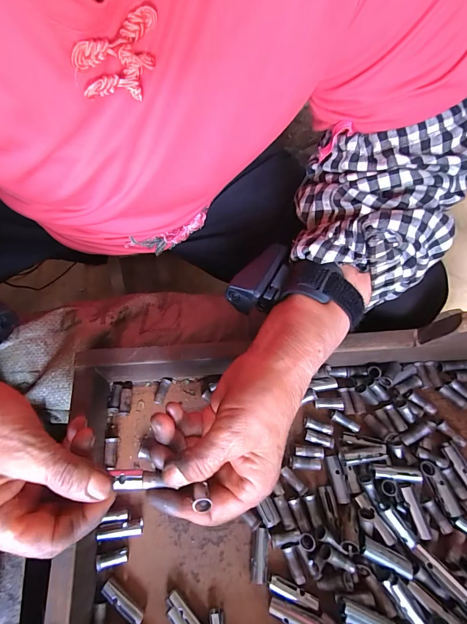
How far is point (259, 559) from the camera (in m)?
0.258
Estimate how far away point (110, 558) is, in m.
0.263
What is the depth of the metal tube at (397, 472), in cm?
27.3
